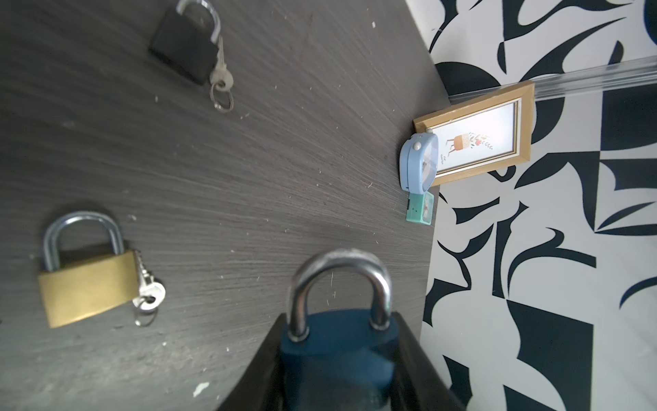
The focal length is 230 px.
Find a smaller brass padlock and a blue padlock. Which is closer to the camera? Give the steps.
Smaller brass padlock: pixel (83, 288), depth ≈ 11.9 cm
Blue padlock: pixel (338, 347), depth ≈ 7.4 cm
Depths: 7.4 < 11.9
Closer to the camera: blue padlock
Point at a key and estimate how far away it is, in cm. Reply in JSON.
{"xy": [220, 76], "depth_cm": 17.1}
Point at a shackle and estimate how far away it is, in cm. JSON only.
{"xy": [354, 256], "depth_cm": 6.7}
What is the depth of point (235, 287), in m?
0.192
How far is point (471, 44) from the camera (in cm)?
50.7
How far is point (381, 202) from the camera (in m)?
0.373
